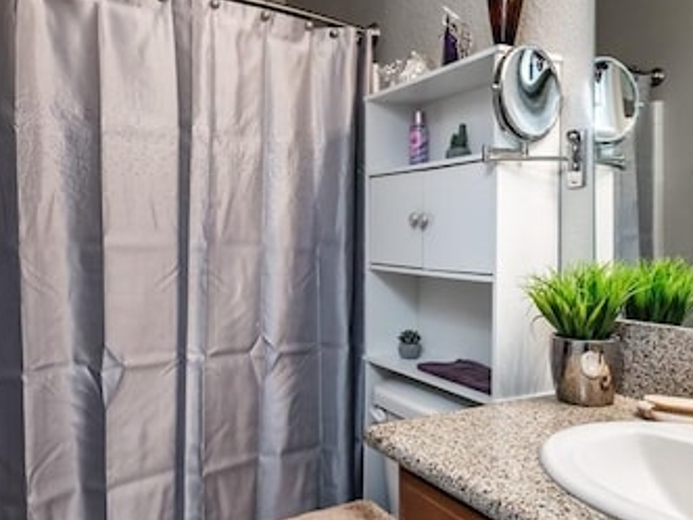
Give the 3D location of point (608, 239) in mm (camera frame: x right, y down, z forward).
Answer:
(570, -45, 1256)

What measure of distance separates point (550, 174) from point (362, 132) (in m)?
0.75

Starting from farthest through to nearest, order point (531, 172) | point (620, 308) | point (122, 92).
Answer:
1. point (122, 92)
2. point (531, 172)
3. point (620, 308)

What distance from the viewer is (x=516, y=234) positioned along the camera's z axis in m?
1.32

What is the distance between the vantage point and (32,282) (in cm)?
155

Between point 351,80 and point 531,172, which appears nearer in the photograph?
point 531,172

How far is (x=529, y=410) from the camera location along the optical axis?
3.47ft

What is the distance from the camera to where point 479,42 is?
164 cm

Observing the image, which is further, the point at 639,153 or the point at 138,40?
the point at 138,40

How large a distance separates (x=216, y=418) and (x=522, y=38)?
1.32m

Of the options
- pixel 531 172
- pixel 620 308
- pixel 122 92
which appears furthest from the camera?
pixel 122 92

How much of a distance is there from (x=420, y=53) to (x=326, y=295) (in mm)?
813

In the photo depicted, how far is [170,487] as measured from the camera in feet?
5.57

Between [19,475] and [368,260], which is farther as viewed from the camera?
[368,260]

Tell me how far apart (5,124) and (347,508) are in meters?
1.28

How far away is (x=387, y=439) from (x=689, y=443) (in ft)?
1.49

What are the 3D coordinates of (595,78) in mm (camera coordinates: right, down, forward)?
(549, -397, 1277)

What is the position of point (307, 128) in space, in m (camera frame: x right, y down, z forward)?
(-0.11, -0.40, 1.88)

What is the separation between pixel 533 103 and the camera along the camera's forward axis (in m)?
1.33

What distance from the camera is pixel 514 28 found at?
4.61ft

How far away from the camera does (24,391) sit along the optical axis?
1.55 m

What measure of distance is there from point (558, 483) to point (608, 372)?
1.32ft

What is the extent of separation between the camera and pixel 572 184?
1.35 m
